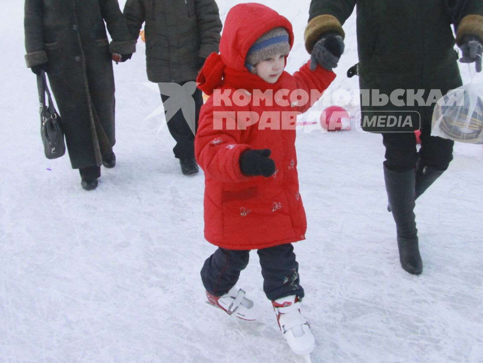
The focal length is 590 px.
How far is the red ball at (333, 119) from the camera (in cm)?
503.9
